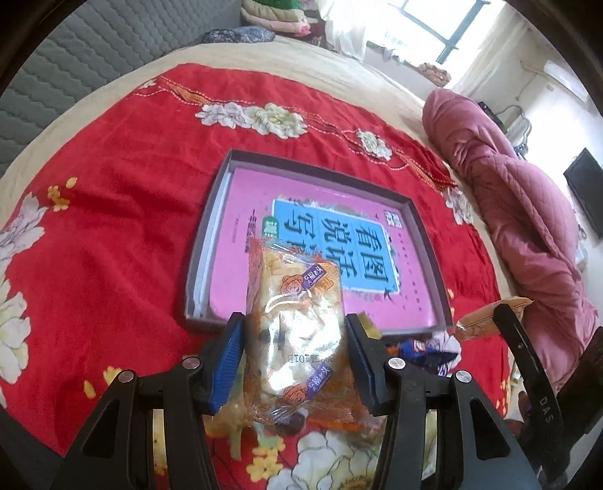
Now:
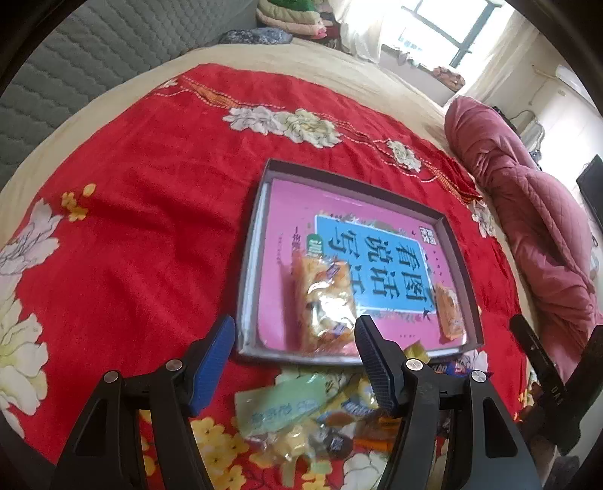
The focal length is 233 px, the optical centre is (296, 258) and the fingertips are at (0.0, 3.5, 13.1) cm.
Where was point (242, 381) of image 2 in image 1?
[187, 345]
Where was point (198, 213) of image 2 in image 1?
[164, 199]
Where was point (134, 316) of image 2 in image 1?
[103, 290]
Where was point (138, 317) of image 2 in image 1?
[106, 291]
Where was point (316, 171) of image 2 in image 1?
[278, 159]
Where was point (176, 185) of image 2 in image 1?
[147, 175]
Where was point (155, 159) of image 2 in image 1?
[130, 153]
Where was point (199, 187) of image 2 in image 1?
[167, 177]
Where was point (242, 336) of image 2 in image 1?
[193, 305]
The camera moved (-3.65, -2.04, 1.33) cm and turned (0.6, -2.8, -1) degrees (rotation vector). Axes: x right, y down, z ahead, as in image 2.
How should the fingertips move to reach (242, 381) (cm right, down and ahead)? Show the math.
In image 1: (187, 345)
Lens distortion: too large to triangulate
Estimated depth: about 15.8 cm
Right of the camera: about -4.2 cm
Down from the camera: about 9.5 cm
From the fingertips = (right, down, depth) - fingertips = (-4.2, 9.5, 15.8) - (0.0, 3.5, 13.1) = (-4.2, 6.0, 2.7) cm
Would closing now pinch that exact spot? no
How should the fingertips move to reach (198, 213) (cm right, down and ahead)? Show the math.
In image 1: (164, 199)
Lens distortion: too large to triangulate
Estimated depth: about 22.0 cm
Right of the camera: about -10.1 cm
Down from the camera: about -4.6 cm
From the fingertips = (right, down, depth) - fingertips = (-10.1, -4.6, 22.0) - (0.0, 3.5, 13.1) = (-10.1, -8.1, 8.9) cm
Would closing now pinch that exact spot? no
